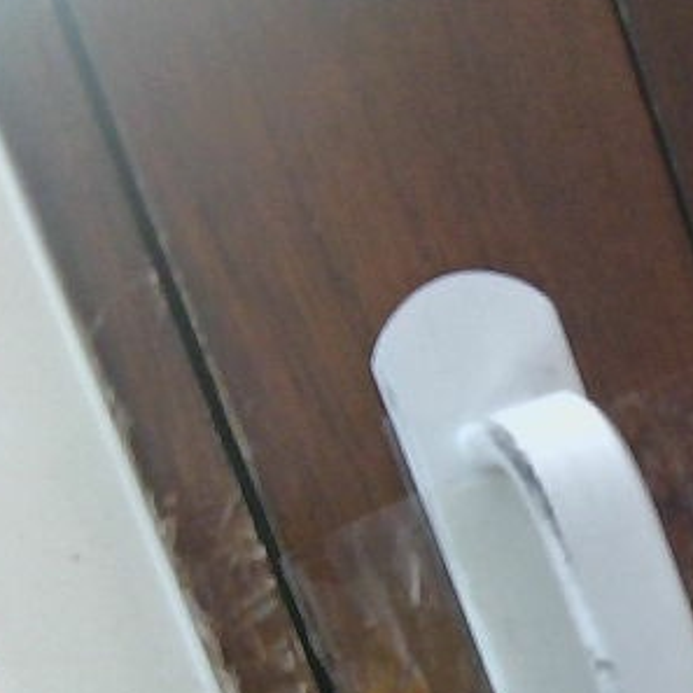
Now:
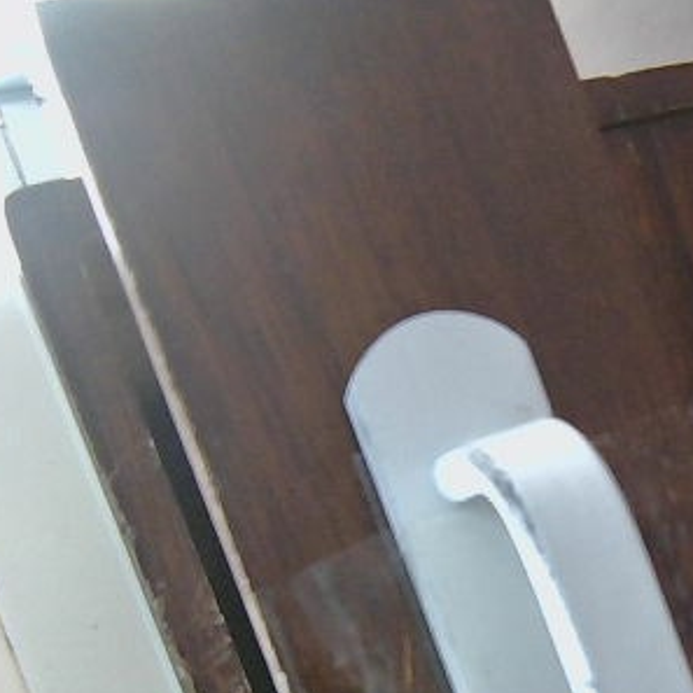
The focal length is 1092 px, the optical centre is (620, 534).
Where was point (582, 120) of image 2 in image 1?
moved
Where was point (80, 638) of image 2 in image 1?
[53, 575]
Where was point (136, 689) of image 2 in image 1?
[137, 651]
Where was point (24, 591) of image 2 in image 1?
out of view
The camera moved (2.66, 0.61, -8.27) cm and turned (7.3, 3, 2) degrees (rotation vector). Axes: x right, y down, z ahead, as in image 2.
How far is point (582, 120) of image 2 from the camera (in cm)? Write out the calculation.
In image 1: it moved, so can't triangulate
Depth ~ 19.2 cm
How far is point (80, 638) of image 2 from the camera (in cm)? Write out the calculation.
In image 1: (53, 575)
Lens distortion: small
Corrected for the turn = (53, 575) rotated by (-7.3, -3, -2) degrees = (-26, 741)
Shift in x = -26 - 80 = -106 px
Pixels from centre = -26 - 620 = -646 px
Depth = (focal length * move right - pixels from centre * move ahead) / shift = (1092 * 2.66 - (-646) * (-8.27)) / (-106) = (2904.72 - 5342.42) / (-106) = -2437.7 / (-106) = 23.0 cm
